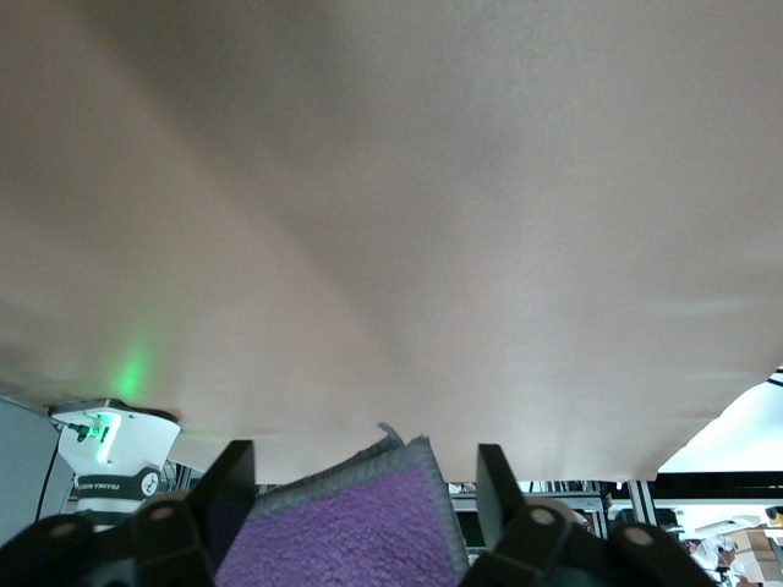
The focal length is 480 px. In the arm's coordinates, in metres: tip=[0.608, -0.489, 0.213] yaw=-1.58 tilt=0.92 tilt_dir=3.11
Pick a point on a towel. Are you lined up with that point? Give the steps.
Towel: at (355, 527)
Spot straight below the gripper: (380, 96)
Error right in the picture: about -0.001 m
Error up in the picture: about 0.019 m, after correcting for the viewing angle (in raw pixels, the point is below the landing spot)
Picture right, in the arm's axes = (cos(yaw), sin(yaw)) = (cos(-1.58), sin(-1.58)) = (-0.009, -1.000)
Picture up, in the arm's axes = (-sin(yaw), cos(yaw)) = (1.000, -0.009)
Move = error right * picture right + error up * picture up = -0.001 * (-0.009, -1.000) + 0.019 * (1.000, -0.009) = (0.019, 0.001) m
Target = tip + move = (0.608, -0.489) + (0.019, 0.001) = (0.627, -0.488) m
Distance to move = sqrt(0.019^2 + 0.001^2) = 0.019 m
Lined up (within 0.02 m)? 0.019 < 0.02, so yes
